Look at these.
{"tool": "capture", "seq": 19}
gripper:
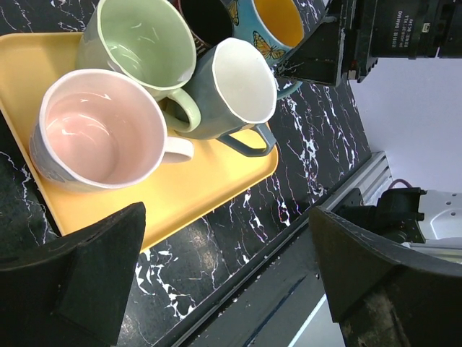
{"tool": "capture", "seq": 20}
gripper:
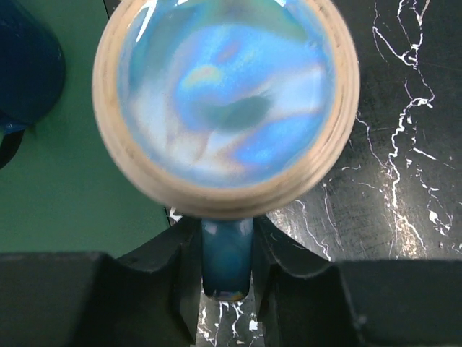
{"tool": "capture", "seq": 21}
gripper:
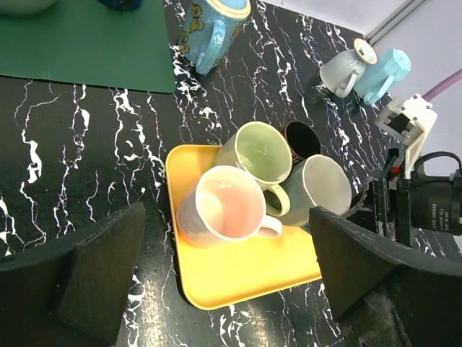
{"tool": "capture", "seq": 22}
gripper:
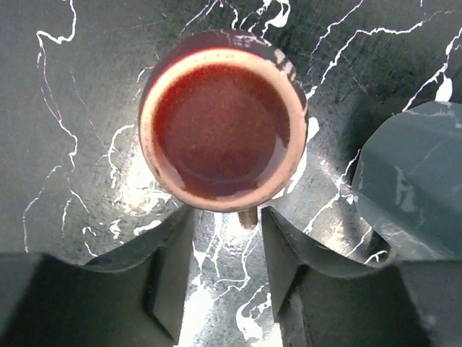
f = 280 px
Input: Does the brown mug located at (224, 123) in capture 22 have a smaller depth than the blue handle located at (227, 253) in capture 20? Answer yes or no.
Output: yes
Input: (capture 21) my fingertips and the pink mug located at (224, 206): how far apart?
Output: 24.4 centimetres
